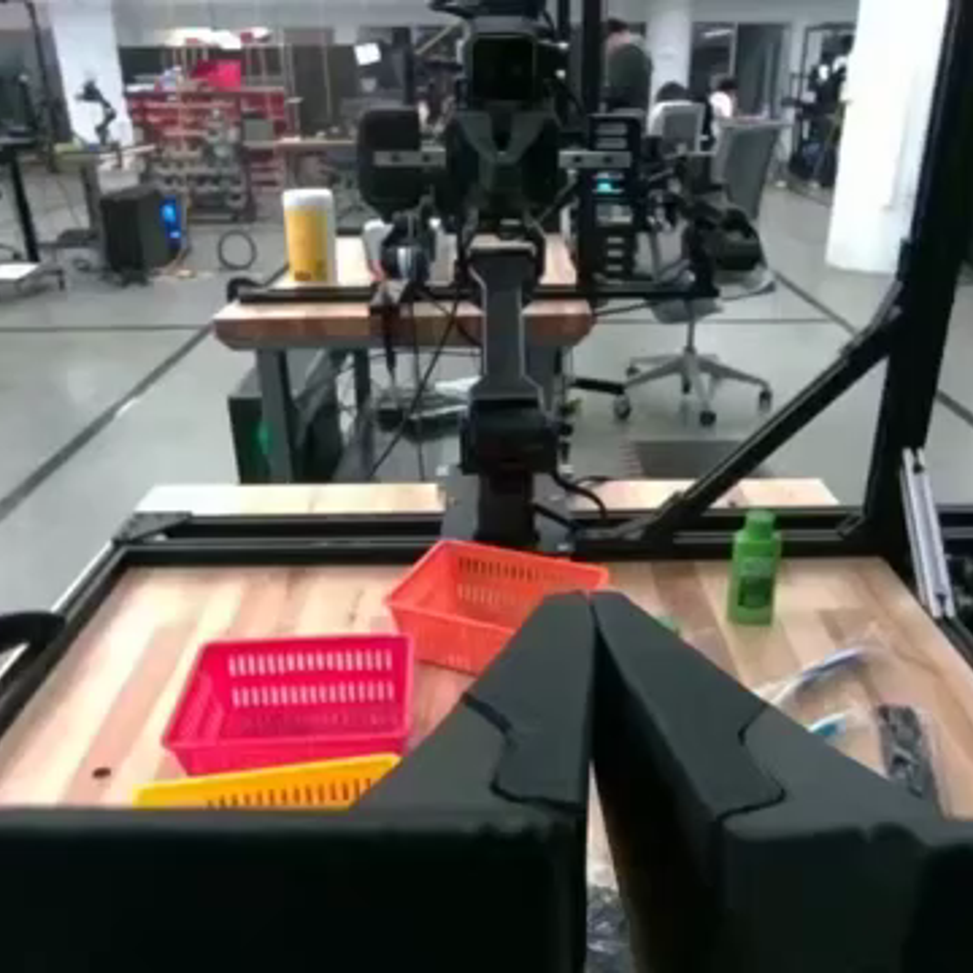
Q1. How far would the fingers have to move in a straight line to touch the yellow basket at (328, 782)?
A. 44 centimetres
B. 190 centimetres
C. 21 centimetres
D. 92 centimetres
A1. A

